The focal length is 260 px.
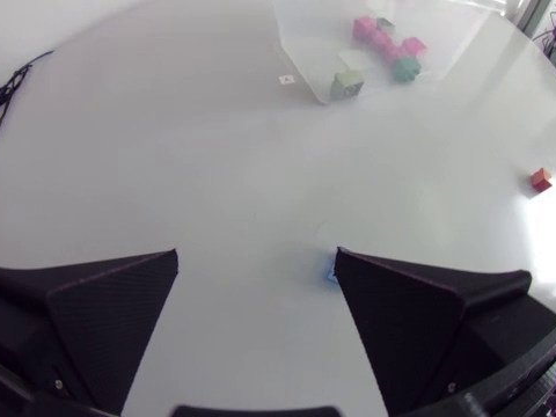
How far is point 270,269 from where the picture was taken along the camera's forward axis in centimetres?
24.3

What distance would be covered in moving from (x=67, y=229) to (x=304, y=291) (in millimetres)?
289

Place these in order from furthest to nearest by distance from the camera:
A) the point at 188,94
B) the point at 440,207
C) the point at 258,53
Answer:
1. the point at 258,53
2. the point at 188,94
3. the point at 440,207

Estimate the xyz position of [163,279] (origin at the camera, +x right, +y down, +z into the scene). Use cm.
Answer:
(-4.7, 3.1, 10.1)

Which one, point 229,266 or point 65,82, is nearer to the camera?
point 229,266

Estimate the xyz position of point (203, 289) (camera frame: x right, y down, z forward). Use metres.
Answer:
(-0.070, 0.078, 0.236)

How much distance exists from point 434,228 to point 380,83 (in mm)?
190

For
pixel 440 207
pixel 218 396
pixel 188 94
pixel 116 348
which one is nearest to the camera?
pixel 116 348

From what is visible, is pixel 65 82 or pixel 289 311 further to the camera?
pixel 65 82

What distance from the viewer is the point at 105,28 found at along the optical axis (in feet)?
1.248

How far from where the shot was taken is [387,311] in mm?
79

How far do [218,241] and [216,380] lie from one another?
141mm

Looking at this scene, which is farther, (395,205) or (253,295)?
(395,205)

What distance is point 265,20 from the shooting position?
1.159ft

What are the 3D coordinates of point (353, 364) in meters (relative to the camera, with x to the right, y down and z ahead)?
(0.075, 0.150, 0.214)

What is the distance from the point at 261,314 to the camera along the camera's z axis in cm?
23.0

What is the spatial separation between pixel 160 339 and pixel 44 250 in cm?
20.4

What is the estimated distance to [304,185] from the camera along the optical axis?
267 mm

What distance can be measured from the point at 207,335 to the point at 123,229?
0.145 meters

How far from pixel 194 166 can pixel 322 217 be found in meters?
0.147

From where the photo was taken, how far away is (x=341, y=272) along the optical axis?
0.118 m

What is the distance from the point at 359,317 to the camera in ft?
0.318

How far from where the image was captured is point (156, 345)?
21.7 centimetres
